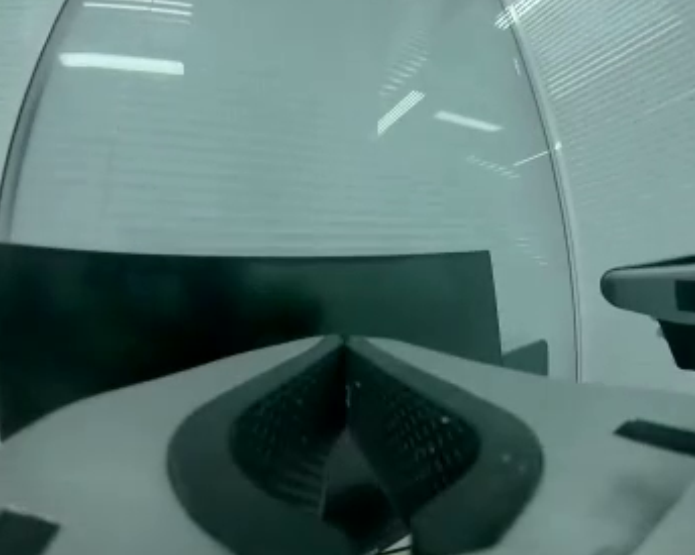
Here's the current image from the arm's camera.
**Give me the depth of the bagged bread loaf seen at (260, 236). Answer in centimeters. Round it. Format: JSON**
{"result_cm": null}

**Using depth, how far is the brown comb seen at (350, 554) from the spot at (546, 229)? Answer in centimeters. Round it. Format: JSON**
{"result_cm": null}

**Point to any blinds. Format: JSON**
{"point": [102, 57]}

